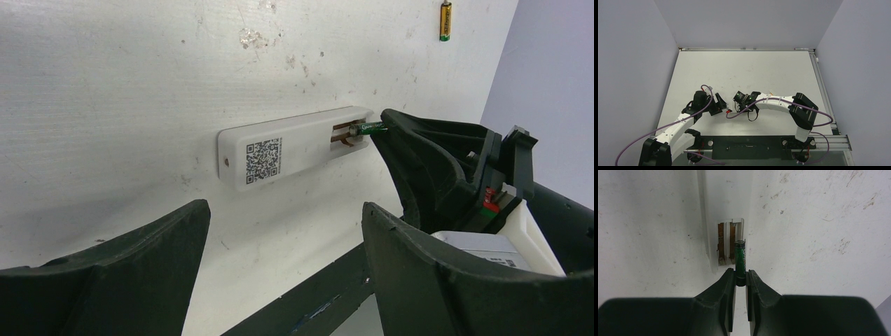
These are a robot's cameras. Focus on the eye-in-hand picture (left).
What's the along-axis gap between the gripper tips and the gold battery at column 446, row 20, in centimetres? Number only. 28.1
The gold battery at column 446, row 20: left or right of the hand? right
